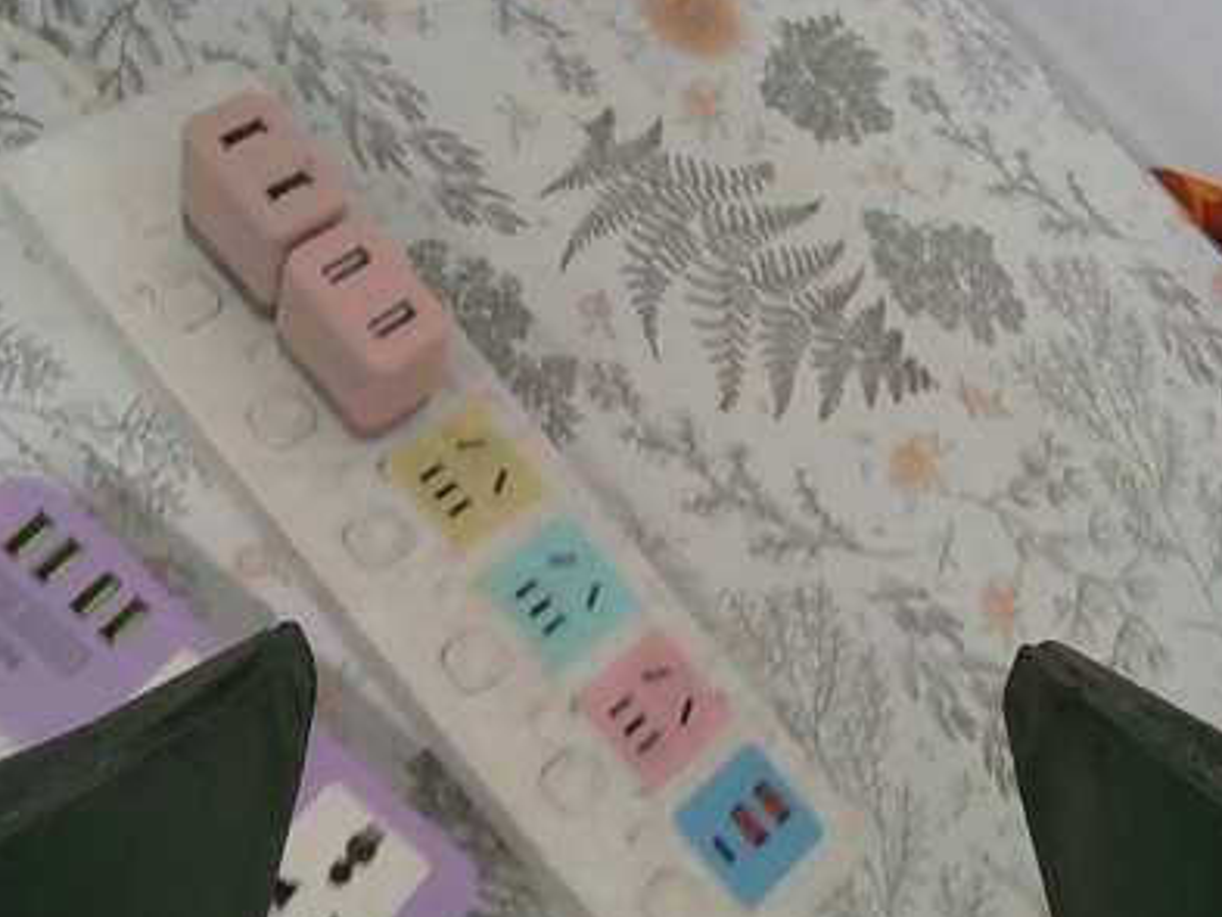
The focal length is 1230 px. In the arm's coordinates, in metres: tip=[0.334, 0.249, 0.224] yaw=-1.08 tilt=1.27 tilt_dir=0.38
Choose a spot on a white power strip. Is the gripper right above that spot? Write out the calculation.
White power strip: at (579, 700)
Spot straight below the gripper: (417, 835)
Error right in the image ≈ 0.042 m
Error up in the image ≈ 0.038 m
Image right, in the arm's axes = (cos(yaw), sin(yaw)) = (cos(-1.08), sin(-1.08)) = (0.471, -0.882)
Image up, in the arm's axes = (-sin(yaw), cos(yaw)) = (0.882, 0.471)
Move = error right × image right + error up × image up = 0.042 × (0.471, -0.882) + 0.038 × (0.882, 0.471) = (0.053, -0.019) m
New position = tip + move = (0.334, 0.249) + (0.053, -0.019) = (0.387, 0.230) m
Length of the move = √(0.053² + (-0.019)²) = 0.056 m
Lined up (within 0.02 m)? 0.056 ≥ 0.02, so no
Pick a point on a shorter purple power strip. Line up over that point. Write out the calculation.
Shorter purple power strip: at (26, 604)
Spot straight below the gripper: (417, 835)
Error right in the image ≈ -0.098 m
Error up in the image ≈ 0.049 m
Image right, in the arm's axes = (cos(yaw), sin(yaw)) = (cos(-1.08), sin(-1.08)) = (0.471, -0.882)
Image up, in the arm's axes = (-sin(yaw), cos(yaw)) = (0.882, 0.471)
Move = error right × image right + error up × image up = -0.098 × (0.471, -0.882) + 0.049 × (0.882, 0.471) = (-0.003, 0.110) m
New position = tip + move = (0.334, 0.249) + (-0.003, 0.110) = (0.331, 0.359) m
Length of the move = √((-0.003)² + 0.110²) = 0.110 m
Lined up to begin with (within 0.02 m)? 0.110 ≥ 0.02, so no
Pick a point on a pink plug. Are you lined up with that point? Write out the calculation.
Pink plug: at (365, 327)
Spot straight below the gripper: (417, 835)
Error right in the image ≈ -0.030 m
Error up in the image ≈ 0.114 m
Image right, in the arm's axes = (cos(yaw), sin(yaw)) = (cos(-1.08), sin(-1.08)) = (0.471, -0.882)
Image up, in the arm's axes = (-sin(yaw), cos(yaw)) = (0.882, 0.471)
Move = error right × image right + error up × image up = -0.030 × (0.471, -0.882) + 0.114 × (0.882, 0.471) = (0.086, 0.080) m
New position = tip + move = (0.334, 0.249) + (0.086, 0.080) = (0.420, 0.329) m
Length of the move = √(0.086² + 0.080²) = 0.117 m
Lined up (within 0.02 m)? 0.117 ≥ 0.02, so no
